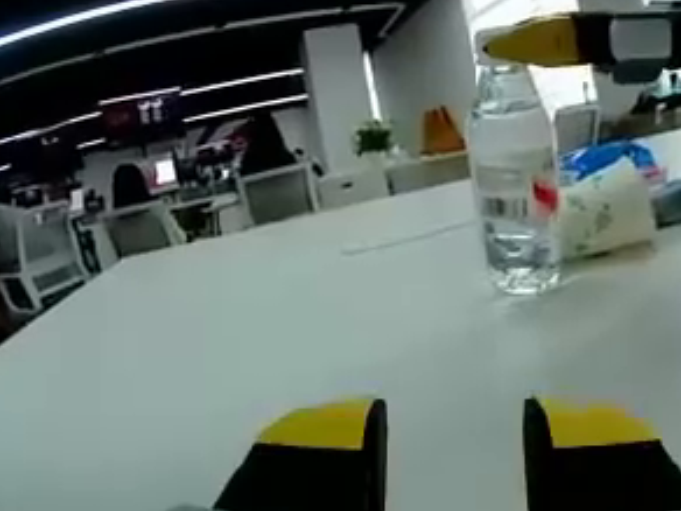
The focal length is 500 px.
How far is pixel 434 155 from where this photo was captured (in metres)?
3.605

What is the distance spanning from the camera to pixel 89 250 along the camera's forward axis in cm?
283.9

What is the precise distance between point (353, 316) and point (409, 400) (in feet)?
0.512

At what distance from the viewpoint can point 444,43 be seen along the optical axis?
4966mm

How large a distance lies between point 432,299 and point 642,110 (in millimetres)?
2801

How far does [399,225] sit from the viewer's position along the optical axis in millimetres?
753

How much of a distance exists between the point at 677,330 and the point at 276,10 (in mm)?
5328

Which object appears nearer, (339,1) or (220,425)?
(220,425)

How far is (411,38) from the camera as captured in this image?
17.691 ft

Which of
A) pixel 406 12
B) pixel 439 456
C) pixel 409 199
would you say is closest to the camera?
pixel 439 456

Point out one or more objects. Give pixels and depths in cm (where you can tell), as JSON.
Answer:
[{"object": "pale packet", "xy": [600, 208], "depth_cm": 35.1}, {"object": "clear water bottle", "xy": [516, 190]}, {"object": "white table", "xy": [173, 372], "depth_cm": 35.8}]

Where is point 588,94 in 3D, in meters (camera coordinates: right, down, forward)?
(1.887, -1.219, 3.283)

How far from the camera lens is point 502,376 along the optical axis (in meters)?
0.245

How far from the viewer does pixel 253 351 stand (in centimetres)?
37.2

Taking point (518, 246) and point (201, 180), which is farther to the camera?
point (201, 180)

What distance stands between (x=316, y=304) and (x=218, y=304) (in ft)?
0.435

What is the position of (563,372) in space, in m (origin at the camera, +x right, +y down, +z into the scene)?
(0.109, 0.063, 0.228)

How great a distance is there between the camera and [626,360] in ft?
0.710
